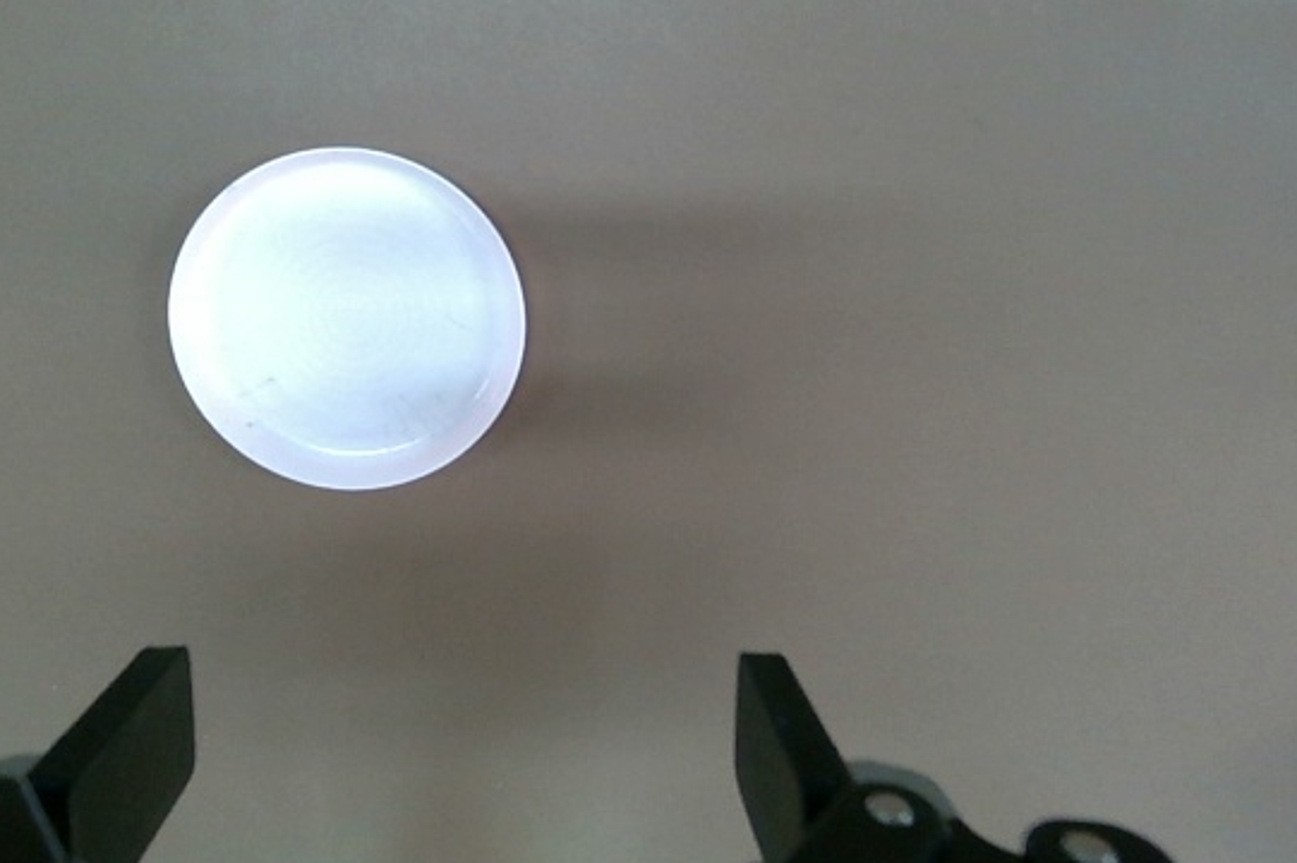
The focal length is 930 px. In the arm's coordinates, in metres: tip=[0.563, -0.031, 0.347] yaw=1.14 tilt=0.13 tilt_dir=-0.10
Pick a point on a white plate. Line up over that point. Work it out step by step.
White plate: pixel (351, 317)
Going straight down, the gripper lands at: (481, 296)
Gap right in the image: about -0.070 m
Gap up in the image: about -0.010 m
Image right, in the arm's axes = (cos(yaw), sin(yaw)) = (cos(1.14), sin(1.14)) = (0.418, 0.909)
Image up, in the arm's axes = (-sin(yaw), cos(yaw)) = (-0.909, 0.418)
Move = gap right * image right + gap up * image up = -0.070 * (0.418, 0.909) + (-0.010) * (-0.909, 0.418) = (-0.020, -0.068) m
Target = tip + move = (0.563, -0.031) + (-0.020, -0.068) = (0.543, -0.099) m
Length of the move = sqrt((-0.020)^2 + (-0.068)^2) = 0.071 m
Already lined up (within 0.02 m)? 0.071 >= 0.02, so no
